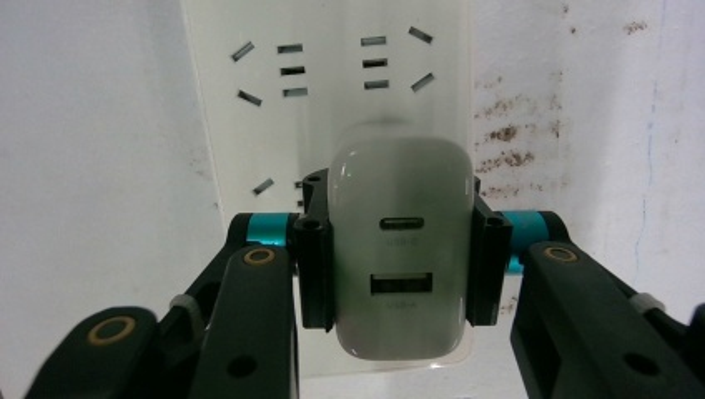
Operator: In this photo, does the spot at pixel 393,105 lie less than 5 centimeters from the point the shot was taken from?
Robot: no
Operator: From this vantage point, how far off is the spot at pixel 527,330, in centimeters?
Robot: 7.5 centimeters
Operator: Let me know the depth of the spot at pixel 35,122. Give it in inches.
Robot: 5.5 inches
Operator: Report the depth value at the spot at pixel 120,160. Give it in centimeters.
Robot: 14.4 centimeters
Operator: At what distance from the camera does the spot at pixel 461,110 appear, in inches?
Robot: 4.4 inches
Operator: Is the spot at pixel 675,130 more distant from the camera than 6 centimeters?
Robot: yes
